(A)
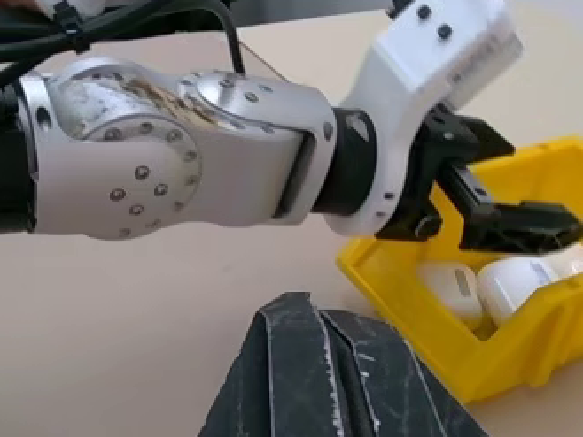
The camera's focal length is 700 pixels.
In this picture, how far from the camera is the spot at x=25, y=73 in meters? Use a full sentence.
In camera coordinates, the spot at x=25, y=73 has a depth of 0.253 m.
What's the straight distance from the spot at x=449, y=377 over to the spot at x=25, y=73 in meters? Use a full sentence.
The direct distance between the spot at x=449, y=377 and the spot at x=25, y=73 works out to 0.241 m.
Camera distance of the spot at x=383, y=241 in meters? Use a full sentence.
Measured from the camera, the spot at x=383, y=241 is 0.399 m away.
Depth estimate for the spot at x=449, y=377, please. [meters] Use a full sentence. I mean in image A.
In camera coordinates, the spot at x=449, y=377 has a depth of 0.352 m.
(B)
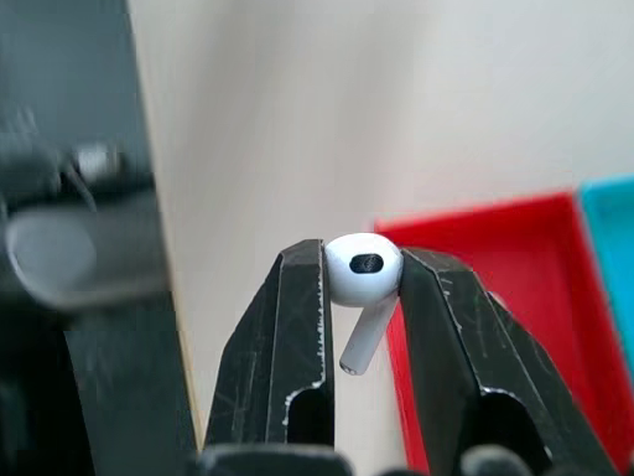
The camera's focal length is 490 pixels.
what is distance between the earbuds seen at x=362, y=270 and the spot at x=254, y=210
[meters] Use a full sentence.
Going straight from the earbuds seen at x=362, y=270 to the spot at x=254, y=210 covers 0.139 m.
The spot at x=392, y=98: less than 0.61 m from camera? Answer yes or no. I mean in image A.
Yes.
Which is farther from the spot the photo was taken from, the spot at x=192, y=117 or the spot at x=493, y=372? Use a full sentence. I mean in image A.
Depth comparison of the spot at x=192, y=117 and the spot at x=493, y=372: the farther is the spot at x=493, y=372.
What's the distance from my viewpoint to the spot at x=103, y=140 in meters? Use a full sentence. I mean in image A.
The spot at x=103, y=140 sits 0.252 m from the camera.
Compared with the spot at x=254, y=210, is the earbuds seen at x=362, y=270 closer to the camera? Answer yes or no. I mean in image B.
Yes.
